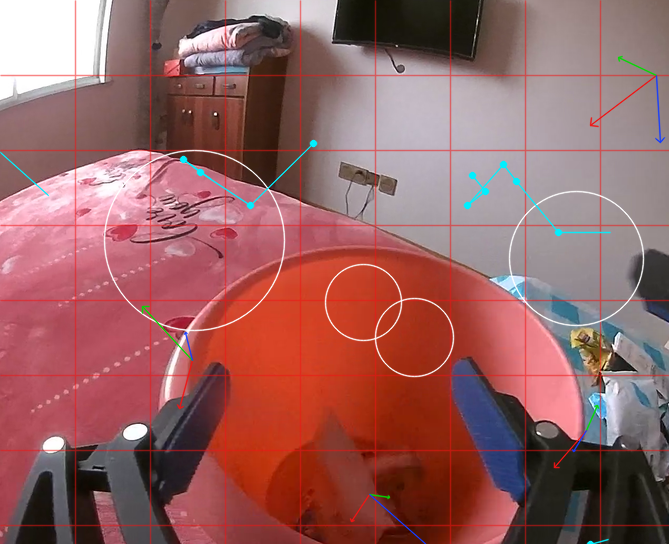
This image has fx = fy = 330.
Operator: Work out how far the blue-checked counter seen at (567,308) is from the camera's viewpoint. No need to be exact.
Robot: 0.43 m
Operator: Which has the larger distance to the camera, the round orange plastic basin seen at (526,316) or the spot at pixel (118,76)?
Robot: the spot at pixel (118,76)
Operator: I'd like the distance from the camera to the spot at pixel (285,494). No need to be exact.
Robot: 0.20 m
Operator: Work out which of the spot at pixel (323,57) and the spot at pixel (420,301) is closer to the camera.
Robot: the spot at pixel (420,301)
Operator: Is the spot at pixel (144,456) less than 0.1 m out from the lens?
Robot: yes
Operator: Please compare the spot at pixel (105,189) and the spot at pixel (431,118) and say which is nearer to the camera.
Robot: the spot at pixel (105,189)
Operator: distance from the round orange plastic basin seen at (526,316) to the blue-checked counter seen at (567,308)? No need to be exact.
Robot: 0.35 m
